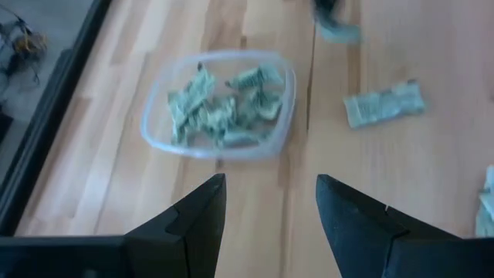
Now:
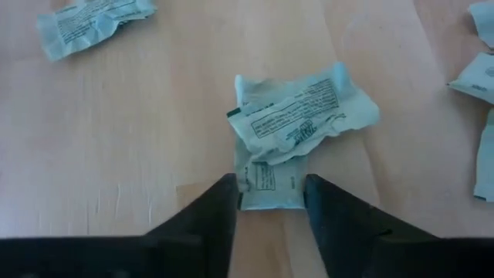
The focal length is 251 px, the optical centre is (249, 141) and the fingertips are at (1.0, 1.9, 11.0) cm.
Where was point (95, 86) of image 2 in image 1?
[375, 146]
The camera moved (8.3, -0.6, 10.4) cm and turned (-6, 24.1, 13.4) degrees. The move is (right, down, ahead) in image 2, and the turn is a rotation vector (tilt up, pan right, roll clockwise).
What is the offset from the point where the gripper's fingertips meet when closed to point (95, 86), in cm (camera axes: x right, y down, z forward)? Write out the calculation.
In image 1: (375, 146)
Lens distortion: small
Without the rotation = (375, 146) rotated by (6, -24.1, -13.4) degrees = (257, 106)
Parallax in x = 257 - 95 = 162 px
Pixels from centre = 257 - 249 = 8 px
Depth = (focal length * move right - pixels from centre * move ahead) / parallax = (251 * 8.3 - 8 * 10.4) / 162 = (2083.3 - 83.2) / 162 = 2000.1 / 162 = 12.3 cm
Right of the camera = (x - centre x) * depth / focal length = (95 - 249) * 12.3 / 251 = -7.5 cm
Down from the camera = (y - centre y) * depth / focal length = (86 - 141) * 12.3 / 251 = -2.7 cm
Offset = (right, down, depth) - fingertips = (-7.5, -2.7, 12.3) - (1.0, 1.9, 11.0) = (-8.5, -4.6, 1.3) cm
If I closed now, would that point be between the fingertips? no
